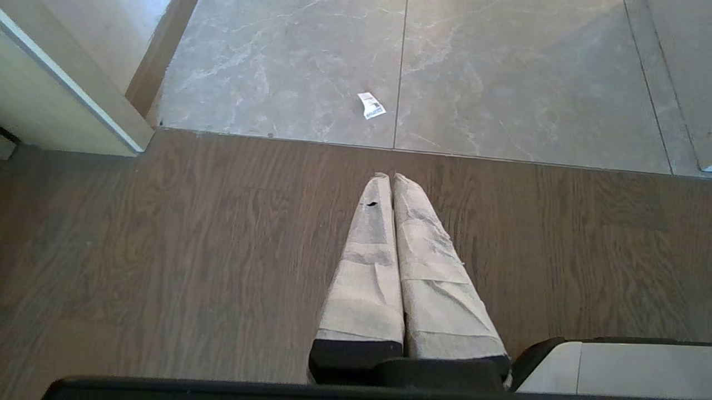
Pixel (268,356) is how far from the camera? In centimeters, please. 65.9 cm
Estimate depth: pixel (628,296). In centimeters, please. 69.8 cm
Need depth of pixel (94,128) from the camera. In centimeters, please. 74.5 cm
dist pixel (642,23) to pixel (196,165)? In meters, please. 1.262 m
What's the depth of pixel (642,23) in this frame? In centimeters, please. 100.3 cm
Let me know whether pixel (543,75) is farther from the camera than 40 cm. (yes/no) yes
